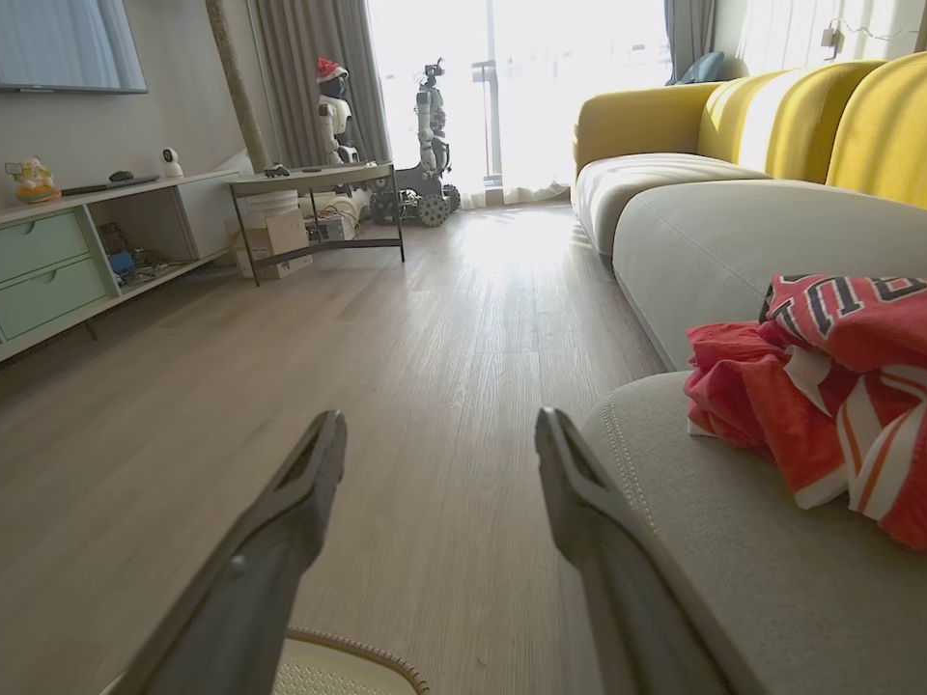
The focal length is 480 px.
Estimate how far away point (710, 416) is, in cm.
35.2
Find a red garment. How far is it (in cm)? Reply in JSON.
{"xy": [864, 387], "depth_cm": 26.2}
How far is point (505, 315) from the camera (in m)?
1.64
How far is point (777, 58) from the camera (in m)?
2.32
